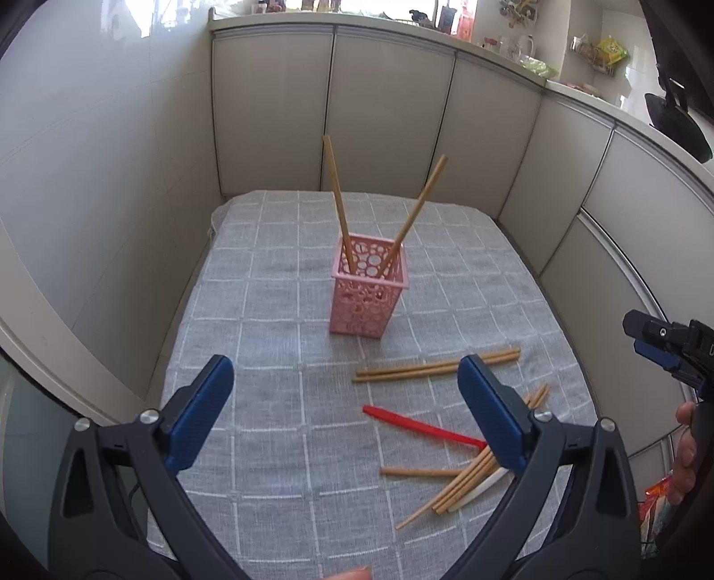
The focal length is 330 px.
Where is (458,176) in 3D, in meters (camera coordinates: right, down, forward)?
(0.433, -0.395, 0.936)

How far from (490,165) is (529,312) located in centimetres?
75.8

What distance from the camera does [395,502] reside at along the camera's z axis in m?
0.193

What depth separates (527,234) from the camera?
888mm

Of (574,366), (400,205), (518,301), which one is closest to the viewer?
(574,366)

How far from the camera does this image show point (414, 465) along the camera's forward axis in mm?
221

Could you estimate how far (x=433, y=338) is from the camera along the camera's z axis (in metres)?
0.336

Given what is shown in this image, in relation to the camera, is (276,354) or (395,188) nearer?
(276,354)

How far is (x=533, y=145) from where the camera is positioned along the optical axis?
2.589 feet

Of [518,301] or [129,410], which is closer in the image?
[129,410]

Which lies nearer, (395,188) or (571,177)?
(571,177)

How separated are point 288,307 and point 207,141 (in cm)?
73.4

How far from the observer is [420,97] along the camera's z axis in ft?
2.383

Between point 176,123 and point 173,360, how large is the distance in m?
0.615

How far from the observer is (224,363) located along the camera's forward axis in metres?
0.090

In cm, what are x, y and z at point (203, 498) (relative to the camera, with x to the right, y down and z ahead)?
(-12.8, 19.9, 16.8)

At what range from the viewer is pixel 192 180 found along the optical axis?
691 mm

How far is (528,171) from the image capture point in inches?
33.09

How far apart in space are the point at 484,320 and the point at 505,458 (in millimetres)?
352

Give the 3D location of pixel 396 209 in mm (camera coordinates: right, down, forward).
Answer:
(104, -140, 529)

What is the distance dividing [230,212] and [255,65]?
553 mm

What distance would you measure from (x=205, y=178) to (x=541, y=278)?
1.213 metres

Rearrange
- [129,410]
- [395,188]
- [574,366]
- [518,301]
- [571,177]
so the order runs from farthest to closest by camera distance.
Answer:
1. [395,188]
2. [571,177]
3. [518,301]
4. [574,366]
5. [129,410]
